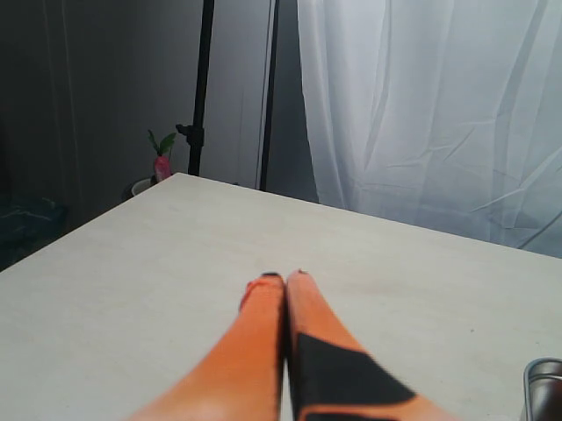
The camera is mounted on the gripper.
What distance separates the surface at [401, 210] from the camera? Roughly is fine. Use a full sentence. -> The z-distance from the camera to the surface at [401, 210] is 776 millimeters.
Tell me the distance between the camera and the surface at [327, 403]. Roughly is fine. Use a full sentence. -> Relative to the camera, the surface at [327, 403] sits at a depth of 62 millimeters.
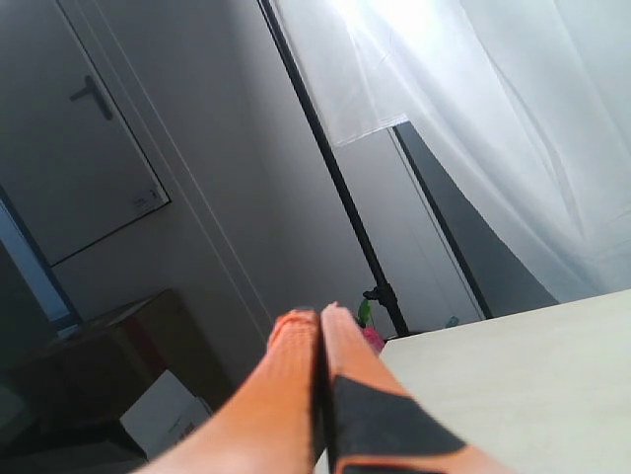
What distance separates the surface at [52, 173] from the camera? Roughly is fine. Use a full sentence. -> The z-distance from the camera to the surface at [52, 173] is 1577 millimeters.
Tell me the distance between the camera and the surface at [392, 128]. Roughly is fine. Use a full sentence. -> Relative to the camera, the surface at [392, 128] sits at a depth of 1087 millimeters.
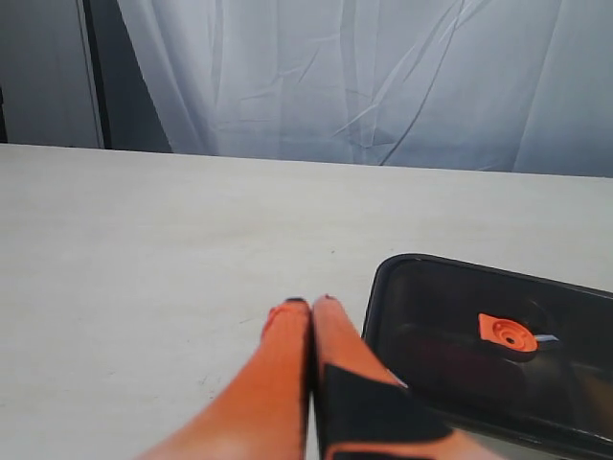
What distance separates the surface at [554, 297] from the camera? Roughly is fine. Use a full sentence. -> The z-distance from the camera to the surface at [554, 297] is 367 millimeters.
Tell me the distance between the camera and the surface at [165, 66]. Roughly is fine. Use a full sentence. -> Relative to the camera, the surface at [165, 66] sits at a depth of 757 millimeters.
